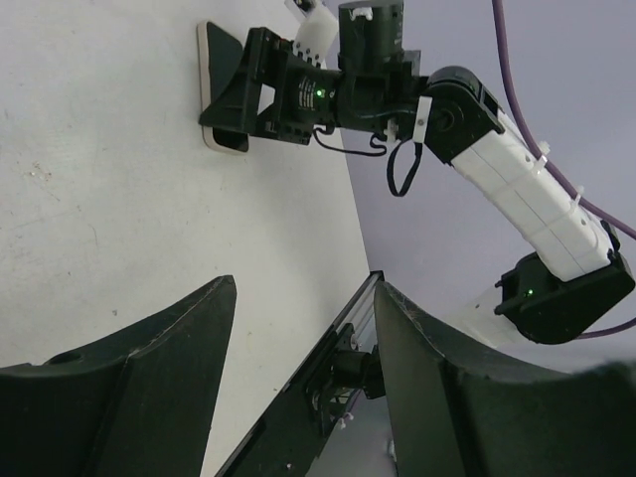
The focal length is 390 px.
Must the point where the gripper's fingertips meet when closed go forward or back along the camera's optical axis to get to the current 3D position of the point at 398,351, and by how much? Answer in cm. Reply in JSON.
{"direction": "back", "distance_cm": 4.4}

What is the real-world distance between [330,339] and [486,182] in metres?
0.402

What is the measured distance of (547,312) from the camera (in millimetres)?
402

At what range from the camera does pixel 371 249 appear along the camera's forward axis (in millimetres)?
903

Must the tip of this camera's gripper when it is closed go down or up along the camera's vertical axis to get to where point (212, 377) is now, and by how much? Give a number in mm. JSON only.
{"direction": "down", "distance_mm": 25}

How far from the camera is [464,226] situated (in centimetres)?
80.0

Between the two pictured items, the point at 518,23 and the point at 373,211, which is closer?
the point at 518,23

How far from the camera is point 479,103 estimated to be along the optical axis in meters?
0.325

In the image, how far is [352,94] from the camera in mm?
357

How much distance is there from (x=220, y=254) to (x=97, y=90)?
8.13 inches

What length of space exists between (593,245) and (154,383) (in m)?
0.399

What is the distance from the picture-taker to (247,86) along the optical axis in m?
0.392

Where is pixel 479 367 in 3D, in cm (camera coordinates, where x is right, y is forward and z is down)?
(3.0, 7.0, 2.3)

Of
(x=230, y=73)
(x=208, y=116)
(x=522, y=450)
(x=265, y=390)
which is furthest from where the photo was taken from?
(x=265, y=390)

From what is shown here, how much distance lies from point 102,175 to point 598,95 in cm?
74.2

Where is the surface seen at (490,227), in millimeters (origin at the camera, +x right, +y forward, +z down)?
(350, 781, -32)

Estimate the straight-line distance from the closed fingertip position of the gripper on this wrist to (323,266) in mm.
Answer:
535

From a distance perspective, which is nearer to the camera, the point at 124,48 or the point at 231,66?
the point at 124,48

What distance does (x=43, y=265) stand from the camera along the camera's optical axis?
11.49 inches

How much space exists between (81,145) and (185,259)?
14.5cm

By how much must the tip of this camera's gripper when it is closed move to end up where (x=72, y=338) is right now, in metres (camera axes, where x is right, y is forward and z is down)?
(-0.188, 0.157, 0.058)

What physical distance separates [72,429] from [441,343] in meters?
0.071

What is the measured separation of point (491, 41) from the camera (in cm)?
66.1

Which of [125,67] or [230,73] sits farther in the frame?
[230,73]

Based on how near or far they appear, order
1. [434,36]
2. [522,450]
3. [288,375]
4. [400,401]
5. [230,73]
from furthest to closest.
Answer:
[434,36] > [288,375] > [230,73] > [400,401] > [522,450]

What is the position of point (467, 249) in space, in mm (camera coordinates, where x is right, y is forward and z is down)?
(318, 817, 15)

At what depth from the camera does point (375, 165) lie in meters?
0.822
